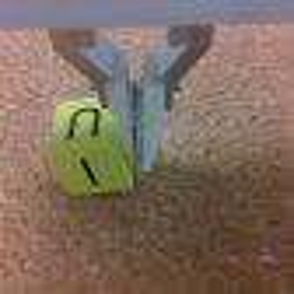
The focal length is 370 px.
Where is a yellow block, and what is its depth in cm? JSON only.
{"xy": [85, 152], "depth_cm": 16.2}
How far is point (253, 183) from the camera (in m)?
0.189
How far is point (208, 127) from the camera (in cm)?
21.7
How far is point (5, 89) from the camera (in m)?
0.250
